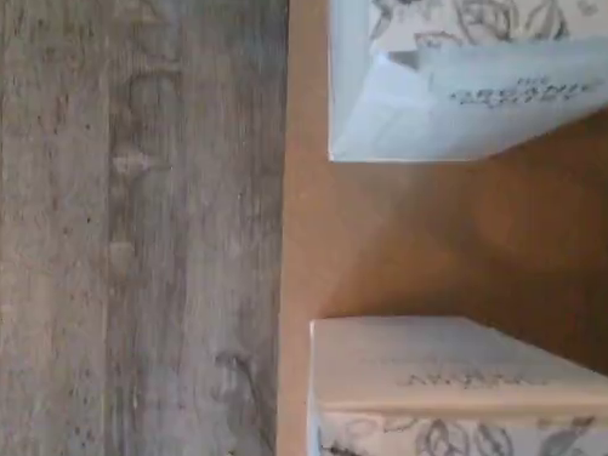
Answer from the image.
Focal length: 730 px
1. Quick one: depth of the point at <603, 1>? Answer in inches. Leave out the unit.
5.0
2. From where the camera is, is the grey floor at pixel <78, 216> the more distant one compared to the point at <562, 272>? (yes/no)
Yes.
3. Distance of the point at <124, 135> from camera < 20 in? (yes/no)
Yes.
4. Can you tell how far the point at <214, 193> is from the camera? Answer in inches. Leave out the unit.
15.1
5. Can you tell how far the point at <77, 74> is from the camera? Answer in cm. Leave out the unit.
38.2
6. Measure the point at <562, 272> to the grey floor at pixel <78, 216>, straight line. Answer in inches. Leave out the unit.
9.4
